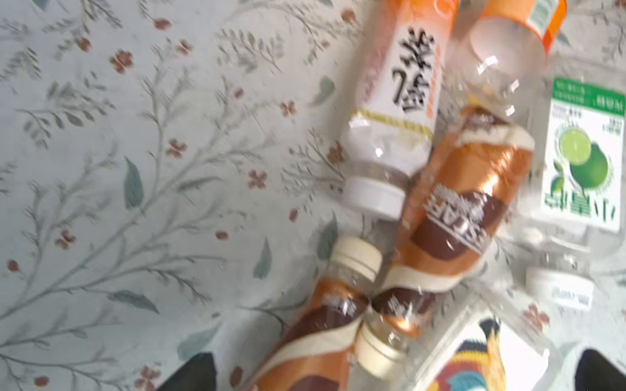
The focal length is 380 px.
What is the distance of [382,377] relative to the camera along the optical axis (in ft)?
0.753

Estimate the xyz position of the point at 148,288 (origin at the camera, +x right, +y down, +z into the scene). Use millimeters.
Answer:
(-104, 55, 286)

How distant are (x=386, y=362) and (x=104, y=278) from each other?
0.631ft

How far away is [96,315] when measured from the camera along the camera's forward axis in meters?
0.288

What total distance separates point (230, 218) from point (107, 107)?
4.76 inches

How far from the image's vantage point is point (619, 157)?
21.6 cm

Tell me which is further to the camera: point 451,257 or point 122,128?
point 122,128

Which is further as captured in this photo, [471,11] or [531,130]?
[471,11]

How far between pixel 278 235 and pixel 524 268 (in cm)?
17.6

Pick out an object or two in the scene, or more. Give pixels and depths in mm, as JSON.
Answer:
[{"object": "lime bottle", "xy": [583, 163], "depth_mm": 219}, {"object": "tea bottle", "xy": [402, 65], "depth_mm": 232}, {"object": "coffee bottle", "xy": [462, 200], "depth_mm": 209}]

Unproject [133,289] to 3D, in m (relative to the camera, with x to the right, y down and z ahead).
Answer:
(-0.113, 0.056, 0.287)

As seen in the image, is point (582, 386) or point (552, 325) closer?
point (582, 386)

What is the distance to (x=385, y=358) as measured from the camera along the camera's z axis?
0.748 feet

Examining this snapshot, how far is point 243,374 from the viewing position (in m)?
0.269

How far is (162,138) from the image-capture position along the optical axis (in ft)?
0.990

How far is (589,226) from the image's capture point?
0.211 meters

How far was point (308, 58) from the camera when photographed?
0.977 feet

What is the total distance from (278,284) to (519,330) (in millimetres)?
156
